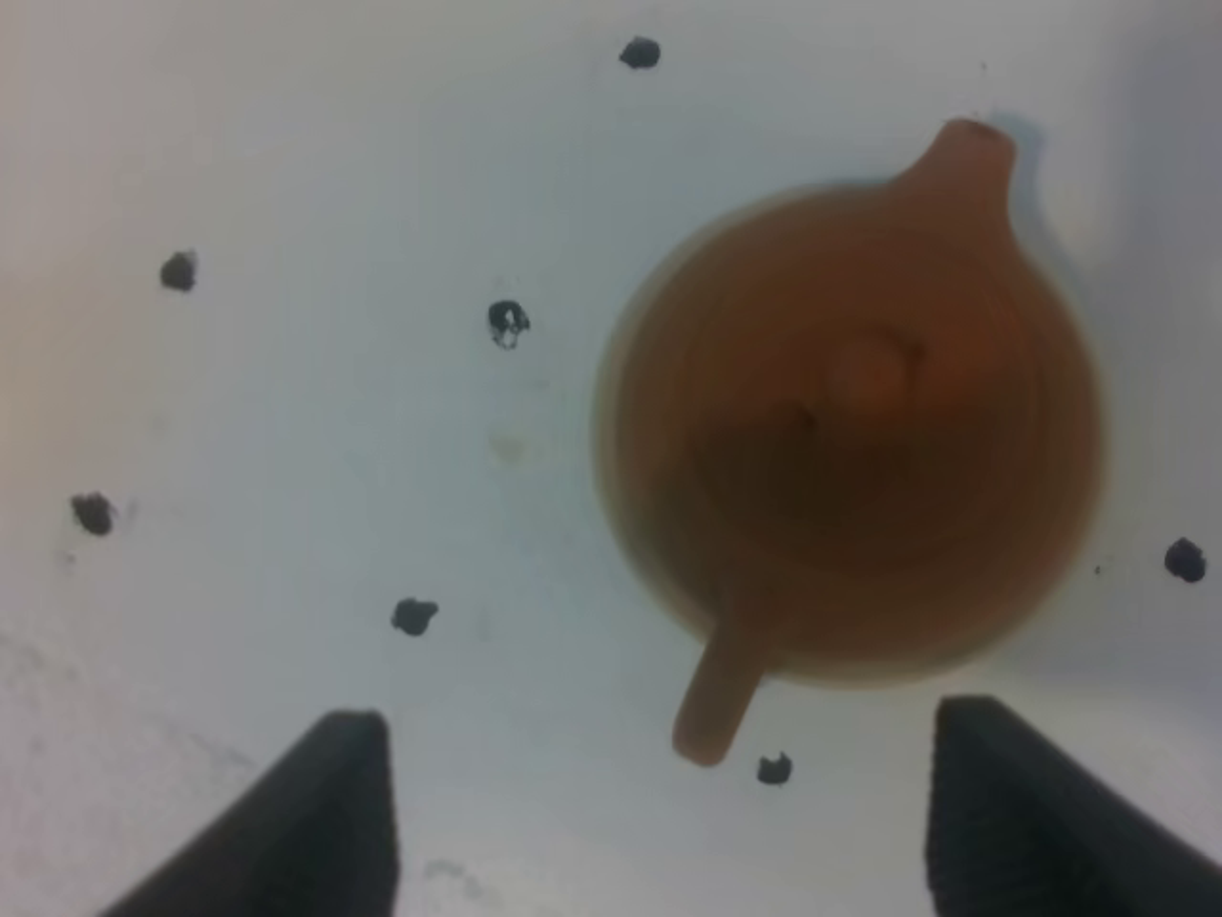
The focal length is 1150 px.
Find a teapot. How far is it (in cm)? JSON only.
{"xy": [860, 430], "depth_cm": 18.8}
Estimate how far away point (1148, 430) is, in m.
0.25
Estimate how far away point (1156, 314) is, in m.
0.25
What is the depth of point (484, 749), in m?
0.26
